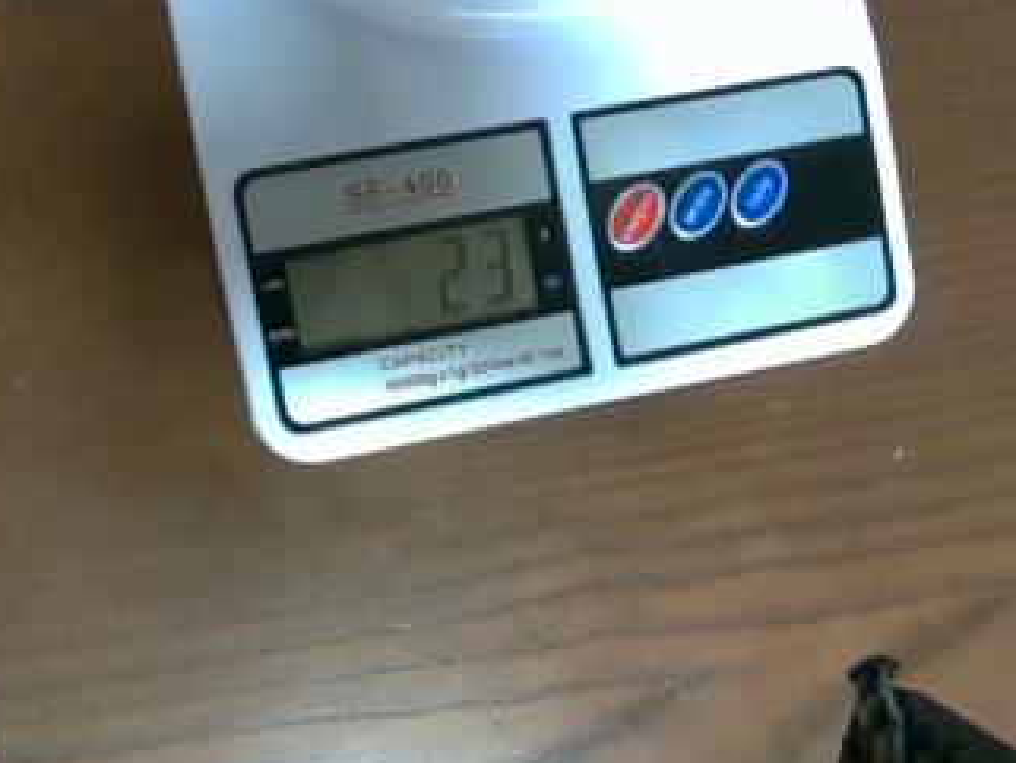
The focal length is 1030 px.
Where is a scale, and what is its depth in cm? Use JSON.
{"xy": [533, 93], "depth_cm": 21.9}
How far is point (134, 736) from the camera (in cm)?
22.1
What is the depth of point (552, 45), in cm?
22.0
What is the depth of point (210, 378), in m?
0.229
